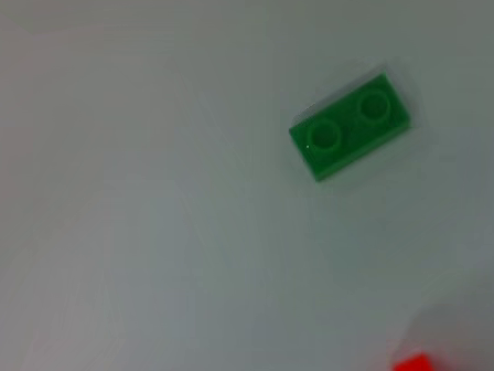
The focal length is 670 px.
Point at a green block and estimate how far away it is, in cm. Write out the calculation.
Location: (371, 115)
Endpoints: (302, 156), (400, 98)
Size in pixels = sqrt((400 - 302)**2 + (156 - 98)**2) = 114 px
Real size ~ 3.4 cm
Distance = focal length * real size / size in pixels = 670 * 3.4 / 114 = 20.0 cm
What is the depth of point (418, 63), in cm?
20.5
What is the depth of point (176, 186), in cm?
20.5
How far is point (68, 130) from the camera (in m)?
0.209
